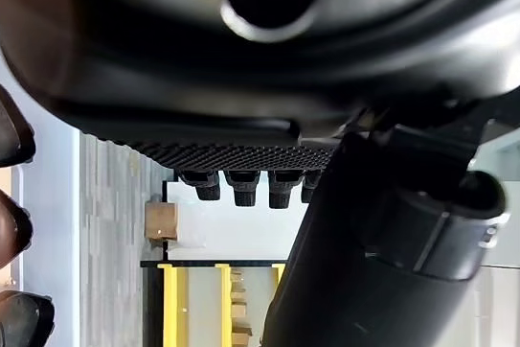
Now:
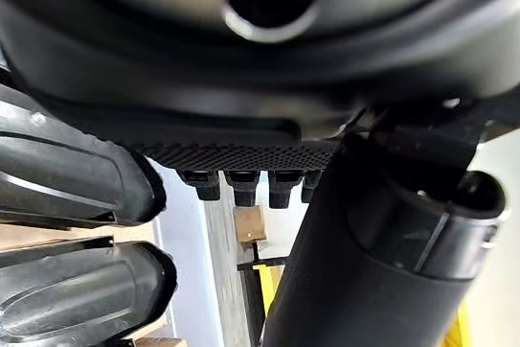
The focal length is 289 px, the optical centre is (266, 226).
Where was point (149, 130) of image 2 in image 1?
on the gripper
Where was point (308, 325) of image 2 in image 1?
on the gripper
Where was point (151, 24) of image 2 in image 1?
on the gripper
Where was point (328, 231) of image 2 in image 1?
on the gripper
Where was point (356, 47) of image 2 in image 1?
on the gripper
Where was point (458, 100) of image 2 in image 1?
on the gripper
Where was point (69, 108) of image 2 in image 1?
on the gripper
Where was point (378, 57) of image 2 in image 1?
on the gripper
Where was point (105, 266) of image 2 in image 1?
out of view
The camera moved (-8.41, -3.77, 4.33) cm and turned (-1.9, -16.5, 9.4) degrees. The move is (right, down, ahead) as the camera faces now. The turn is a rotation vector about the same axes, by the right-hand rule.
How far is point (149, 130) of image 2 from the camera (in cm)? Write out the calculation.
Same point in image 1: it moves with the camera, so can't triangulate
Depth ≈ 5.8 cm
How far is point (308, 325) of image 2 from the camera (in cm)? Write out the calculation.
Same point in image 1: it moves with the camera, so can't triangulate
Depth ≈ 5.5 cm
